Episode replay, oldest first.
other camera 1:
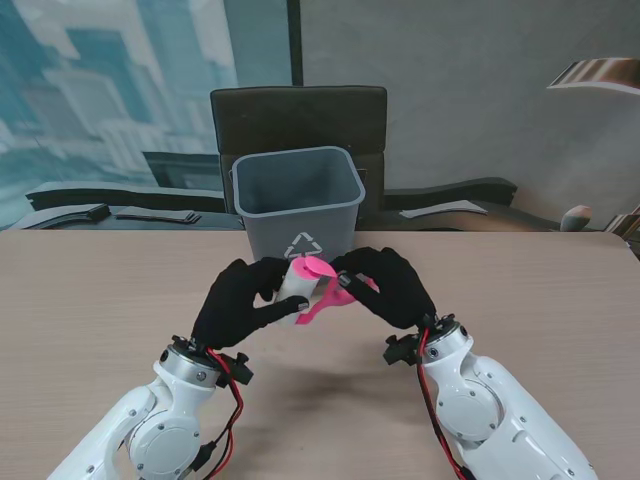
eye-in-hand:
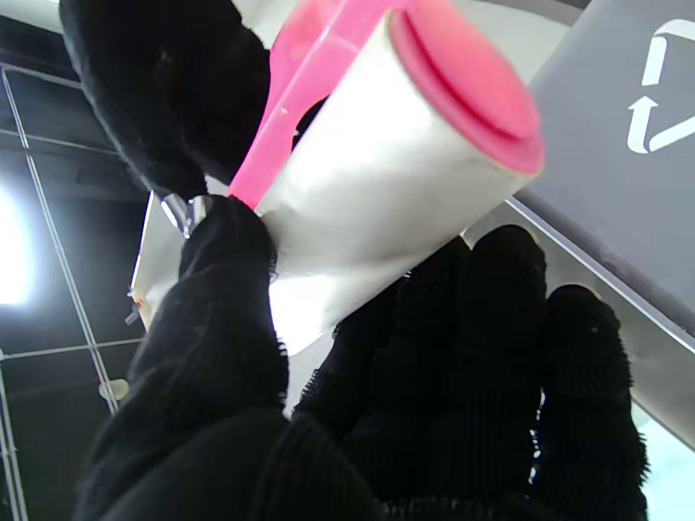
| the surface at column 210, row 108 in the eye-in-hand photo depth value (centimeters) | 19 |
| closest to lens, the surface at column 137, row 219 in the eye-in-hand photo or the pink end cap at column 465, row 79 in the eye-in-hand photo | pink end cap at column 465, row 79 in the eye-in-hand photo |
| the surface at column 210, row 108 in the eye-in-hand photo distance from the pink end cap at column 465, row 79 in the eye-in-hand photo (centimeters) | 15 |
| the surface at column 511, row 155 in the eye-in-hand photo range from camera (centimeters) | 7 |
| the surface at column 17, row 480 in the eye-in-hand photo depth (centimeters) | 204 |
